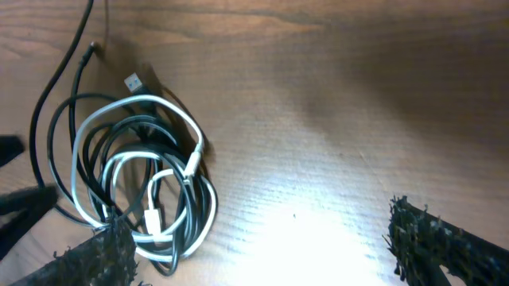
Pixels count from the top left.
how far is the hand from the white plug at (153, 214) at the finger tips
Approx. 0.165 meters.
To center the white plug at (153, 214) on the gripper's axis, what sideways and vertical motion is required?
0.090 meters left; 0.084 meters down.
